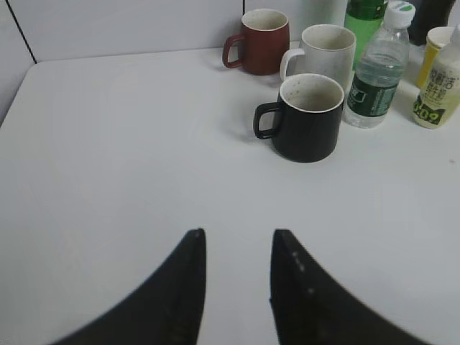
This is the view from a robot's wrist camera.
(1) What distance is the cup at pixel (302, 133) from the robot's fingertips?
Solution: About 13.4 in from the cup at pixel (302, 133).
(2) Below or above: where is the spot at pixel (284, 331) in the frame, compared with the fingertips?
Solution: The spot at pixel (284, 331) appears below the fingertips in the frame.
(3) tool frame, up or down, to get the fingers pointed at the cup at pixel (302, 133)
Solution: The gripper should go down.
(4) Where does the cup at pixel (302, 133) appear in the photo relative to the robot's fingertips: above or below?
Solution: In the photo, the cup at pixel (302, 133) is above the robot's fingertips.
